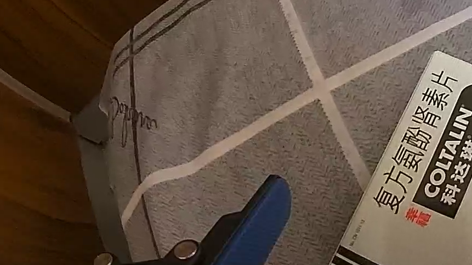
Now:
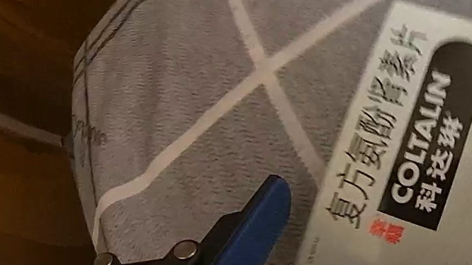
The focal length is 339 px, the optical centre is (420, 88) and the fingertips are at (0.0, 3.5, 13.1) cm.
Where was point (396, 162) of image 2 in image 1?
[429, 168]
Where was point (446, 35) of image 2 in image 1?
out of view
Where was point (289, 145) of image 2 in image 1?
[338, 149]
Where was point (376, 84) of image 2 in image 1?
[418, 110]
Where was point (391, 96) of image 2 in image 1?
[428, 120]
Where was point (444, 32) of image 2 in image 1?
[471, 79]
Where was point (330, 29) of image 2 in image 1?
[378, 64]
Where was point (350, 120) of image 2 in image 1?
[396, 135]
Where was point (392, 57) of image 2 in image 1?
[431, 92]
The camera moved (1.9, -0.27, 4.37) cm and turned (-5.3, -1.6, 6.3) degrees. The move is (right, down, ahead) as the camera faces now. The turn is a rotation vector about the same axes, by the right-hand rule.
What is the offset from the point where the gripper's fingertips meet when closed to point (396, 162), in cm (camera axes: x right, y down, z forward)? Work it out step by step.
Match in image 1: (429, 168)
Lens distortion: small
With the camera's turn undone = (429, 168) rotated by (5.3, 1.6, -6.3) degrees = (445, 134)
Parallax in x = 445 − 396 = 49 px
Pixels from centre = 445 − 420 = 25 px
Depth = (focal length × move right − pixels from centre × move ahead) / parallax = (339 × 1.9 − 25 × 4.37) / 49 = (644.1 − 109.25) / 49 = 534.85 / 49 = 10.9 cm
Right of the camera = (x − centre x) × depth / focal length = (396 − 420) × 10.9 / 339 = -0.8 cm
Down from the camera = (y − centre y) × depth / focal length = (162 − 88) × 10.9 / 339 = 2.4 cm
From the fingertips = (right, down, depth) − fingertips = (-0.8, 2.4, 10.9) − (0.0, 3.5, 13.1) = (-0.8, -1.1, -2.2) cm
Would the fingertips close on that exact spot? maybe
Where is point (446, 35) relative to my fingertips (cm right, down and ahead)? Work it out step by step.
Match in image 1: out of view, so can't triangulate
Depth by eye ≈ 11.9 cm
Right of the camera = (x − centre x) × depth / focal length = (446 − 420) × 11.9 / 339 = 0.9 cm
Down from the camera = (y − centre y) × depth / focal length = (35 − 88) × 11.9 / 339 = -1.9 cm
From the fingertips = (right, down, depth) − fingertips = (0.9, -1.9, 11.9) − (0.0, 3.5, 13.1) = (0.9, -5.4, -1.2) cm
Would the fingertips close on that exact spot? no
